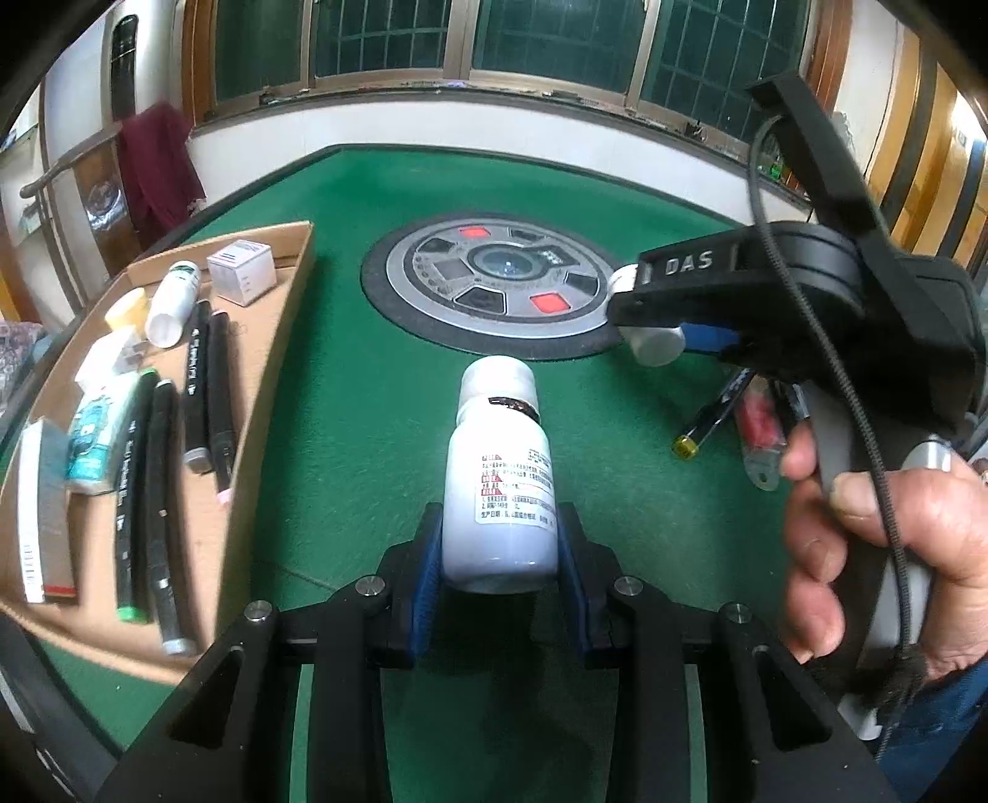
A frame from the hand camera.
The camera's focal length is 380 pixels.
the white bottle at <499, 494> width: 3.3 cm.
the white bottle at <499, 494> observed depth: 10.1 cm.
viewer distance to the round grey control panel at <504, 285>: 25.8 cm.
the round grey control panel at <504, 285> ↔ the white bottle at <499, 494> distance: 19.5 cm.
